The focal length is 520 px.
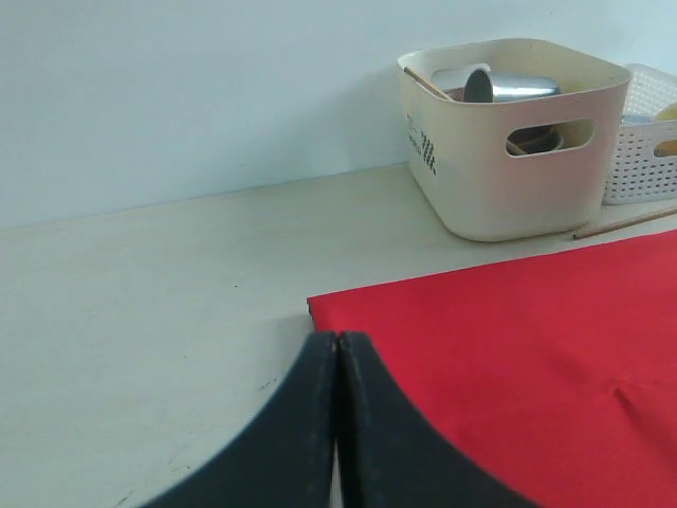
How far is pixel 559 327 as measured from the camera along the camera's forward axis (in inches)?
15.21

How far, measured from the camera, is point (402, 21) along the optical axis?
0.617m

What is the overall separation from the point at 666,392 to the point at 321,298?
0.829 ft

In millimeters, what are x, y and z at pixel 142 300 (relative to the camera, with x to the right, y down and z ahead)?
(-182, 65, 491)

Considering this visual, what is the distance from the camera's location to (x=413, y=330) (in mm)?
399

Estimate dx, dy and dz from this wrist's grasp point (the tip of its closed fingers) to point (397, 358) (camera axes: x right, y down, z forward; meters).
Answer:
(0.042, 0.060, 0.255)

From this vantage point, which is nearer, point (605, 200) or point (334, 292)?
point (334, 292)

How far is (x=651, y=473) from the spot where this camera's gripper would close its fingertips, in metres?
0.254

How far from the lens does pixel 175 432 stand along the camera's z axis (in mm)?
349

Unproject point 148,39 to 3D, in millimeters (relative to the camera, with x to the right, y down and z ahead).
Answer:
(-207, -210, 579)

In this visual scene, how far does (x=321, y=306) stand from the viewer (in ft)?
1.434

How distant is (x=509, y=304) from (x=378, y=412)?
358mm

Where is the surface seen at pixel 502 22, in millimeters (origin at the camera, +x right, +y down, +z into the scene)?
(202, -252, 638)

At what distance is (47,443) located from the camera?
353 mm

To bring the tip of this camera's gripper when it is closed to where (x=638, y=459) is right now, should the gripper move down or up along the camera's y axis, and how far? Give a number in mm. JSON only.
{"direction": "down", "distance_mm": 95}

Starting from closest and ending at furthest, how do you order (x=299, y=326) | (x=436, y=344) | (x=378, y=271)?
(x=436, y=344)
(x=299, y=326)
(x=378, y=271)

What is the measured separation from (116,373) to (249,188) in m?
0.333

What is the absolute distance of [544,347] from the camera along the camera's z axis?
0.371 metres

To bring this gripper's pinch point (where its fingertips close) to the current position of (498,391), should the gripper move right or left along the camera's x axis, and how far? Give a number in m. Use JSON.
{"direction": "right", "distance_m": 0.104}

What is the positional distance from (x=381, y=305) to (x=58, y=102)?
44.1 cm

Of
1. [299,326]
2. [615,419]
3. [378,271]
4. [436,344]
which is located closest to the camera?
[615,419]

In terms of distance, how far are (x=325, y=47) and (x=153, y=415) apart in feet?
1.447

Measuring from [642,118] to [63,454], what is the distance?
65.2cm

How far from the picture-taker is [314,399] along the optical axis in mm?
85

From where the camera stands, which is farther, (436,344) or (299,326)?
(299,326)

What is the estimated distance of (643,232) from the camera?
49.9 cm

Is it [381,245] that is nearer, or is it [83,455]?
[83,455]
